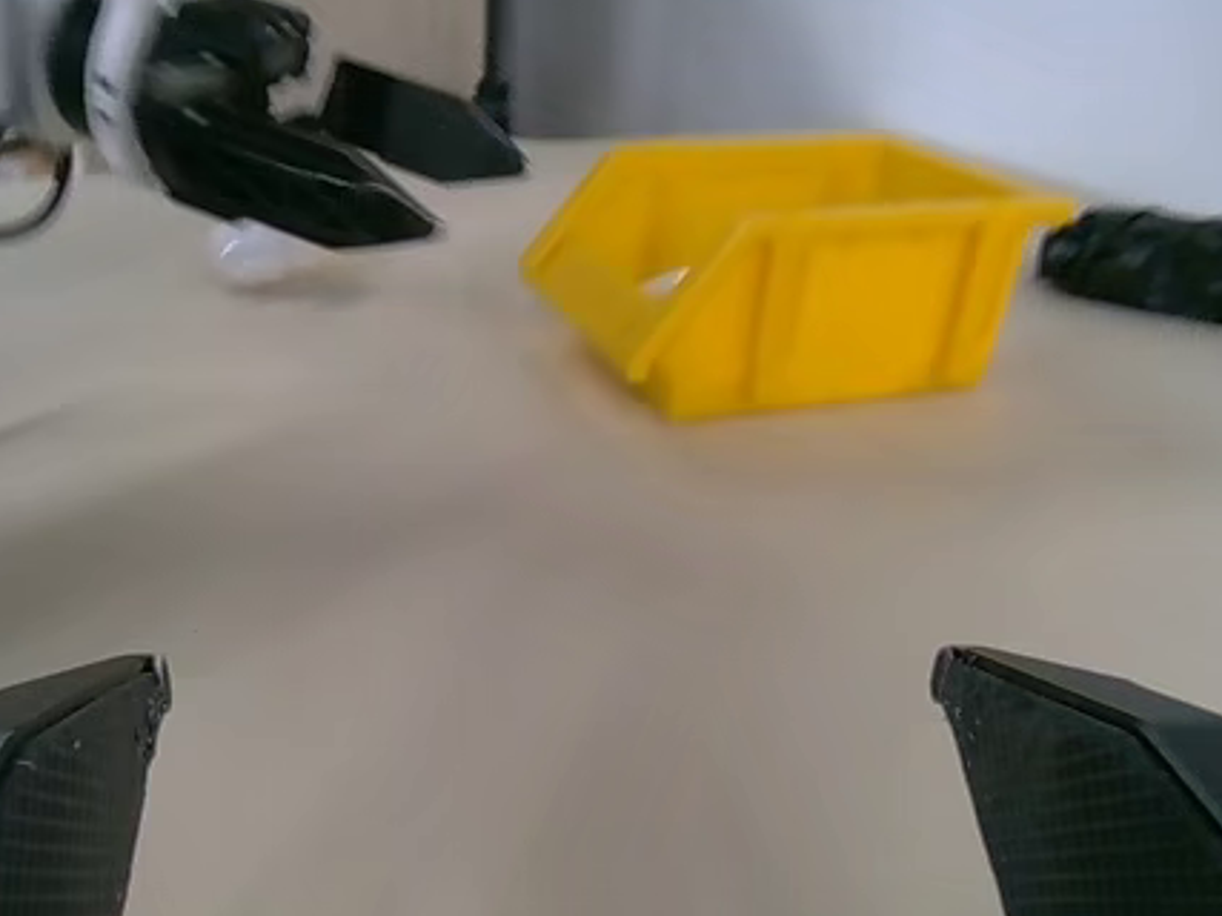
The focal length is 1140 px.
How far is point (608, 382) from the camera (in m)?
0.470
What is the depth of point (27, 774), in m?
0.072
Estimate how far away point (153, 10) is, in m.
0.326
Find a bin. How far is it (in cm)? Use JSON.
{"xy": [751, 276], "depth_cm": 41.0}
